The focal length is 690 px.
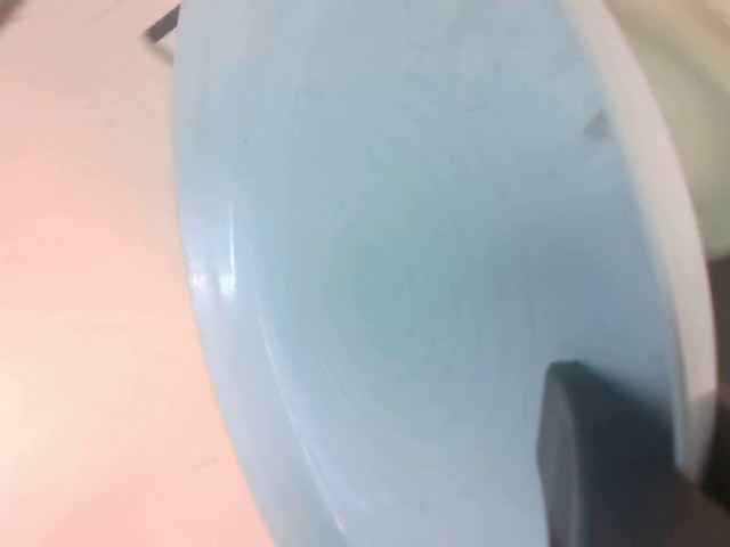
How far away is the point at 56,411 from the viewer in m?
0.507

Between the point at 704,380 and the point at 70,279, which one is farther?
the point at 70,279

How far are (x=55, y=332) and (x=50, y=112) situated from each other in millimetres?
161

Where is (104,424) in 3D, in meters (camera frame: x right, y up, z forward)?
(-0.180, -0.103, 0.497)

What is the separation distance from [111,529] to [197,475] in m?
0.067

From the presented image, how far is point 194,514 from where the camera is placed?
0.454 m

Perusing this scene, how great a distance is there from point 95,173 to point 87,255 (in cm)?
6.1

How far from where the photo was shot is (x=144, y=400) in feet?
1.631

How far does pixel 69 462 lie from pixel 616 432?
1.569 ft

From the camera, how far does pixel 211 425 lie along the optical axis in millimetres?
477

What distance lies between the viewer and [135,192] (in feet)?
1.686

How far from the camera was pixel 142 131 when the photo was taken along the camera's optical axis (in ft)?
1.674

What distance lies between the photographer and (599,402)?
97 mm

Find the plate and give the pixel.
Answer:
[389, 262]

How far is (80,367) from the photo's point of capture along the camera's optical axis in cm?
51.5

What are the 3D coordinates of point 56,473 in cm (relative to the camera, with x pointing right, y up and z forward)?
(-21.1, -13.6, 48.9)

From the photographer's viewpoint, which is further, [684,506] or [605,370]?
[605,370]

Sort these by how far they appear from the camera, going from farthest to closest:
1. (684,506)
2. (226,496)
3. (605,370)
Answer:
(226,496), (605,370), (684,506)
